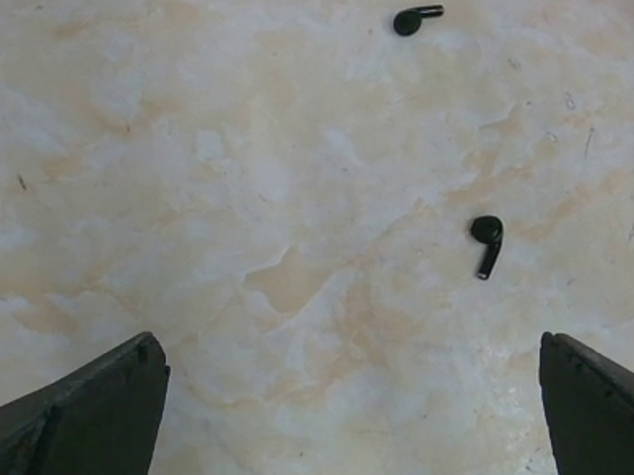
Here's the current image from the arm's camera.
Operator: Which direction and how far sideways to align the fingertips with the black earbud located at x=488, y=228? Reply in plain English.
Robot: 6.9 centimetres to the right to line up with the black earbud located at x=488, y=228.
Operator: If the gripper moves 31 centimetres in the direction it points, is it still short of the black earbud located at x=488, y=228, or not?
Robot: nope
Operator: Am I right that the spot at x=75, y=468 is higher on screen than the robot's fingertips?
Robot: Nope.
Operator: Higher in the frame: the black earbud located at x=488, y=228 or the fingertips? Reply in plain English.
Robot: The black earbud located at x=488, y=228 is higher in the frame.
